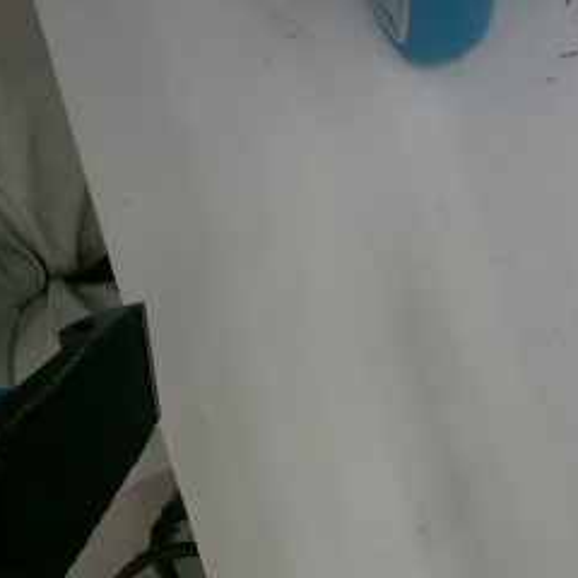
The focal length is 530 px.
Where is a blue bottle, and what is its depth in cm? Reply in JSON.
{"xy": [434, 30], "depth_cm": 21.7}
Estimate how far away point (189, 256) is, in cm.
25.2
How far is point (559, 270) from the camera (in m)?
0.23
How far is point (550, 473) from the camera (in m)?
0.22
